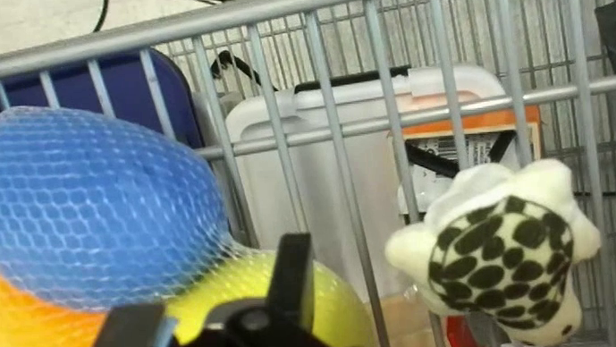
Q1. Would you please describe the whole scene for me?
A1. A grey metal wire frame, like the side of a cart or basket, runs across the view. On the left are blue, yellow and orange rounded objects, at least some of them in a net, and on the right is a white plush turtle with a dark spotted shell. Behind the bars there are a translucent plastic container, a dark blue item and an orange item with a label, while dark gripper parts show at the bottom.

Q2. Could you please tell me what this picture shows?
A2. It shows a metal wire cart or basket with a plush turtle toy, brightly coloured balls in a net and some containers in and around it.

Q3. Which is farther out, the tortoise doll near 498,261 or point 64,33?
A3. Point 64,33

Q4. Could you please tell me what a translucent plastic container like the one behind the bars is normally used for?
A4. It is normally used for storing and carrying things.

